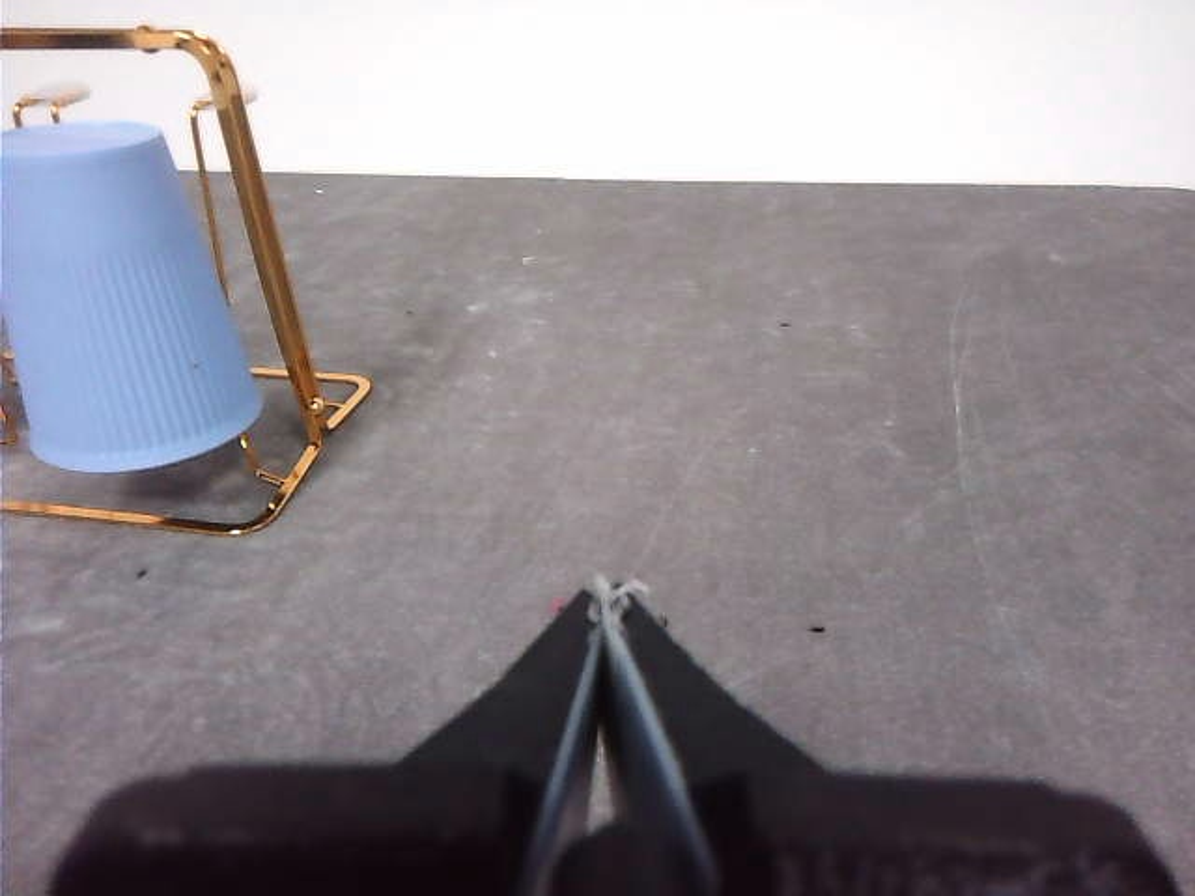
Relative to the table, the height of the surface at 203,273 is 9.8 cm.
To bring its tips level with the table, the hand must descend 11.9 cm.
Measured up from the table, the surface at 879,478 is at 0.0 cm.
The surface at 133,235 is 12.0 cm above the table.
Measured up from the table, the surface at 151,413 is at 6.2 cm.
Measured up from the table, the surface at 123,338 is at 8.9 cm.
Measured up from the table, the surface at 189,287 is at 9.7 cm.
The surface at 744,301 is 0.0 cm above the table.
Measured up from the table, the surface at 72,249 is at 11.9 cm.
